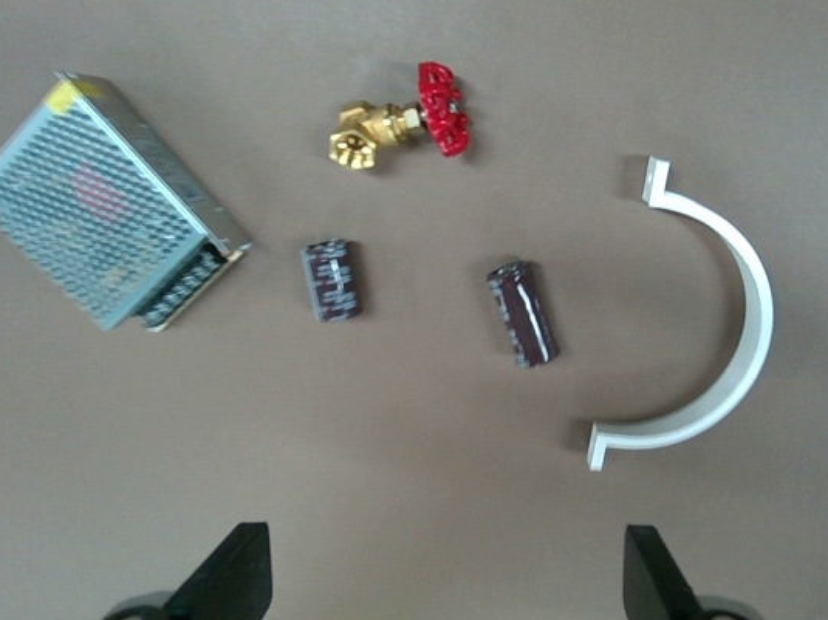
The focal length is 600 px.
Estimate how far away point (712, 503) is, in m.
0.425
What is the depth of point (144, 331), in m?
0.411
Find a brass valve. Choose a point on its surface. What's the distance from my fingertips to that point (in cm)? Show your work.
Where the fingertips would meet: pixel (447, 557), depth ≈ 16.4 cm
Brass valve: pixel (372, 127), depth ≈ 33.0 cm
Ahead = object depth − fingertip depth = 33.0 − 16.4 = 16.6 cm
Right of the fingertips ≈ -5.2 cm
Down from the fingertips ≈ -17.5 cm
Distance = √(ahead² + right² + down²) = √(16.6² + (-5.2)² + (-17.5)²) = 24.7 cm
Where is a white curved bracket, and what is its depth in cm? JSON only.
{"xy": [684, 424], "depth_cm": 38.5}
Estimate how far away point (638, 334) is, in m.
0.390
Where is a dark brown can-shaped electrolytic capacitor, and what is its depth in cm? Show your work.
Location: (513, 282)
Opposite edges: (507, 265), (538, 365)
Size in pixels = √((538 − 507)² + (365 − 265)²) = 105 px
Real size ≈ 6.5 cm
Distance = focal length × real size ÷ size in pixels = 600 × 6.5 ÷ 105 = 37.1 cm
